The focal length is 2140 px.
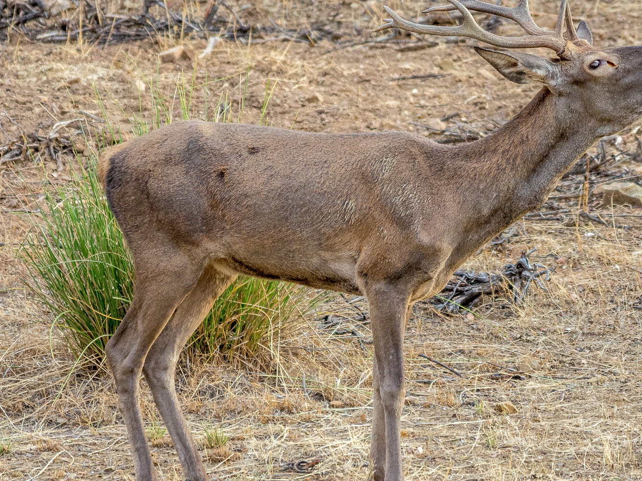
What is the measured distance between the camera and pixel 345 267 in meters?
10.7

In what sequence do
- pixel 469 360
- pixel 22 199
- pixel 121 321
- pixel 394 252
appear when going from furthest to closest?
pixel 22 199 → pixel 469 360 → pixel 121 321 → pixel 394 252

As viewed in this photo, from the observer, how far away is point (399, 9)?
25273 mm

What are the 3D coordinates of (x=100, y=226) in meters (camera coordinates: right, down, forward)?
(-1.37, -0.08, 13.31)

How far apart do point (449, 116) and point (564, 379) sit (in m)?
7.49

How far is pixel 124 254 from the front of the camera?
1309cm

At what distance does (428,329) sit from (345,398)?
2.35 metres

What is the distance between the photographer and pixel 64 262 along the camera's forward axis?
43.7 feet

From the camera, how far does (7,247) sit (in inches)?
679

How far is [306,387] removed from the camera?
1381cm

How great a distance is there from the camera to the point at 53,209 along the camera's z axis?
1373cm

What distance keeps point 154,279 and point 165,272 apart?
75 millimetres

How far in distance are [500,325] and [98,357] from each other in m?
3.54

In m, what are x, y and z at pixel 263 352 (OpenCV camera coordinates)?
(-0.38, 0.74, 14.05)

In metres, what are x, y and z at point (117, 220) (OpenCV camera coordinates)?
(-1.04, -0.10, 10.93)

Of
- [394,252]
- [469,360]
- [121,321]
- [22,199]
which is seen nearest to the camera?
[394,252]

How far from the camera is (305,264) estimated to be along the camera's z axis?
10.7m

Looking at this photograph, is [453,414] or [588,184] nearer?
[453,414]

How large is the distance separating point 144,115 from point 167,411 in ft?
32.6

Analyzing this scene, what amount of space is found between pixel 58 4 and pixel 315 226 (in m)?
14.5

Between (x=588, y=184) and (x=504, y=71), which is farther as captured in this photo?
(x=588, y=184)

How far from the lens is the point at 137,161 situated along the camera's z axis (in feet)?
35.5

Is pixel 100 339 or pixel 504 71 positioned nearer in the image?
pixel 504 71
